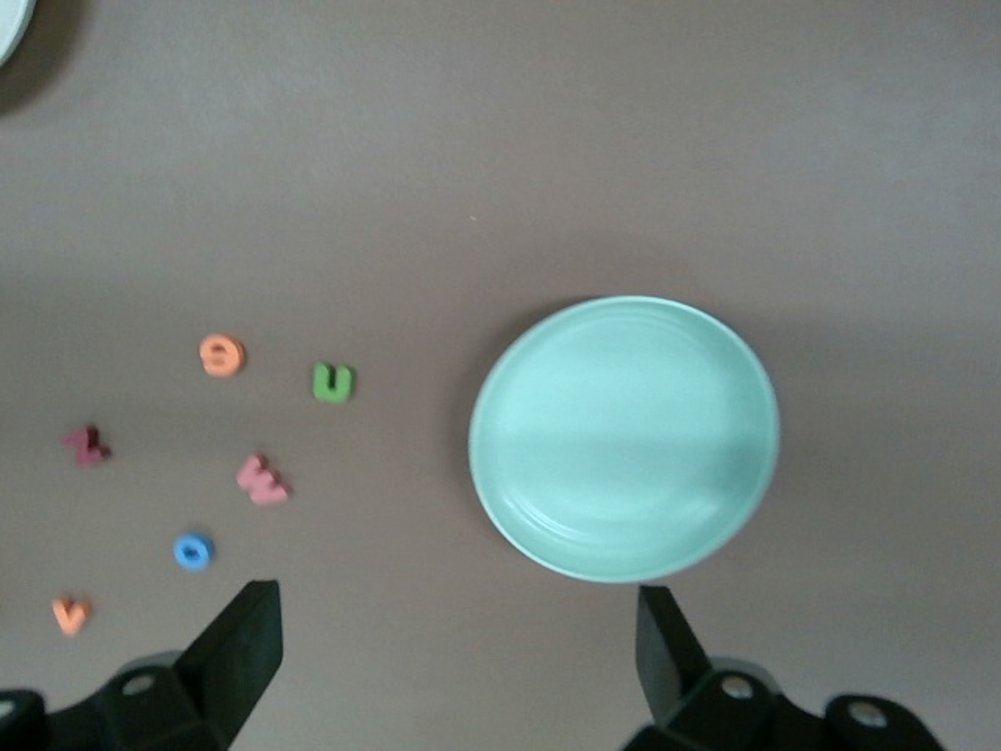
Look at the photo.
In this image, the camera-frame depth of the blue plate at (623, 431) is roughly 41.1 centimetres.
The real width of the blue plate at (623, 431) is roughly 19.9 centimetres.
